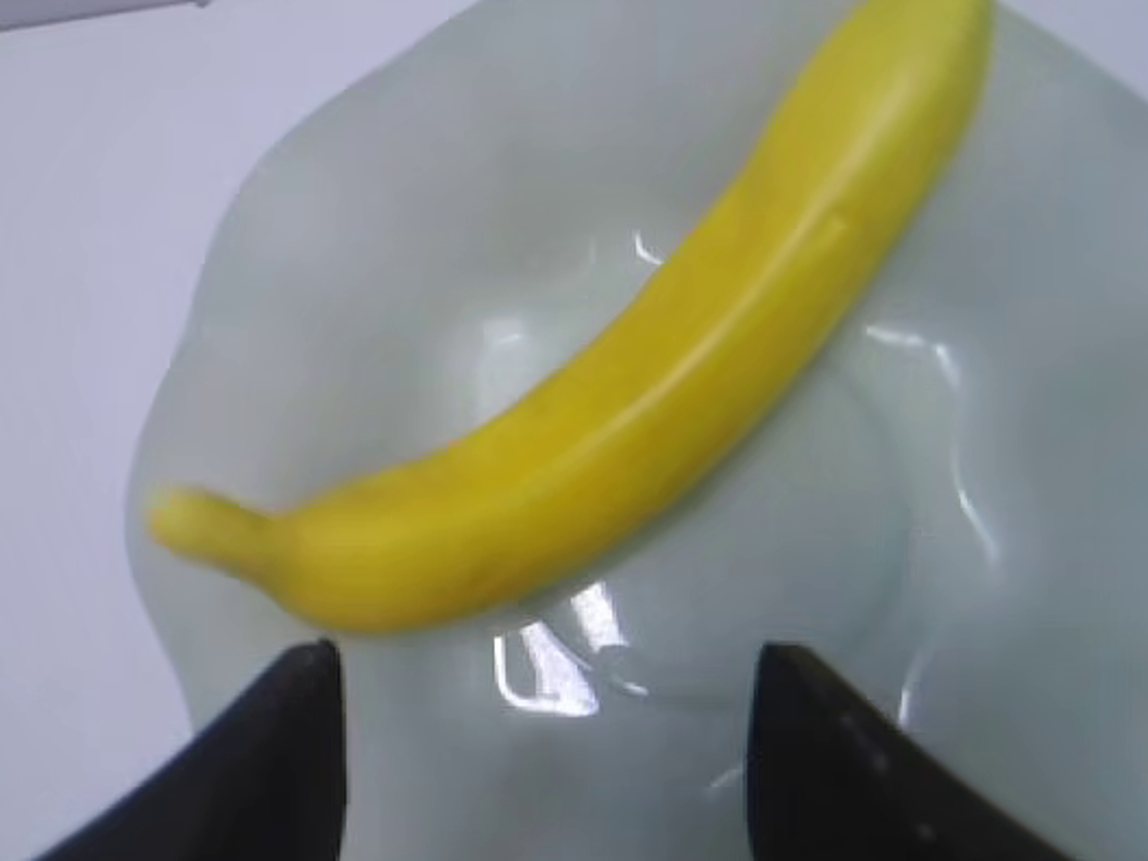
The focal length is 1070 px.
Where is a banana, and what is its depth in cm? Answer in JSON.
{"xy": [443, 537], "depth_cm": 21.3}
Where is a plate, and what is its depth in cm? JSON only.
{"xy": [970, 511], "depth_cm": 23.6}
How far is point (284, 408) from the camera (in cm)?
22.5
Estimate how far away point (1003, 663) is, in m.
0.220
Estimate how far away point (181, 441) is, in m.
0.208
